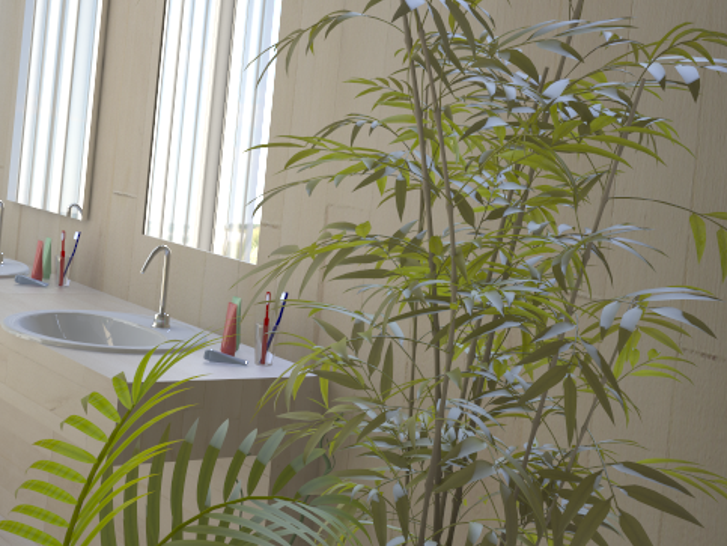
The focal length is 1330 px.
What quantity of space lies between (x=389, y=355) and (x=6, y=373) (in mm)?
1568

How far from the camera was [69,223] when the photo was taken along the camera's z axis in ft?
14.3

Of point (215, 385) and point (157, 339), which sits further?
point (157, 339)

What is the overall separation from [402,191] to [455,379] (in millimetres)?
302

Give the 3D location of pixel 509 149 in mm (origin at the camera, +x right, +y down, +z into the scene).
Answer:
(197, -167, 1791)

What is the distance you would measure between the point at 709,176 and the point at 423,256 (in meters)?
0.64

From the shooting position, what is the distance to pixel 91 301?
154 inches

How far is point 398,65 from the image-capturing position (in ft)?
9.64

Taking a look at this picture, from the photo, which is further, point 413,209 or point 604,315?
point 413,209

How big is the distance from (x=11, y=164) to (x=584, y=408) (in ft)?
9.39

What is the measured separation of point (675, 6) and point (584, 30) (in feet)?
2.63

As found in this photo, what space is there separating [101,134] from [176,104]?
492 mm

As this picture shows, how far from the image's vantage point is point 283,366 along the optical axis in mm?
3202

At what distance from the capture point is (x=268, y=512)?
5.92 ft

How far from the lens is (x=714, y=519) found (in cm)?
224

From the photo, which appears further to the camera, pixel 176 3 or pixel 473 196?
pixel 176 3

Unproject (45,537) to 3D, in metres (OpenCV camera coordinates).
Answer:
(-0.34, 0.28, 1.46)

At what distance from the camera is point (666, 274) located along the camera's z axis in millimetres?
2319

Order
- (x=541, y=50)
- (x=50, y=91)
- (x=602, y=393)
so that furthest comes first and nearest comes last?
(x=50, y=91) > (x=541, y=50) > (x=602, y=393)

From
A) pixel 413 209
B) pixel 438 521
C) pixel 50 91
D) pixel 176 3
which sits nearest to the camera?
pixel 438 521

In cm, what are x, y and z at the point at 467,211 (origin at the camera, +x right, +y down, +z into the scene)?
(14, -8, 179)

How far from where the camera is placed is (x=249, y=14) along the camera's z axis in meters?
3.47

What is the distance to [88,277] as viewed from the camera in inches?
166
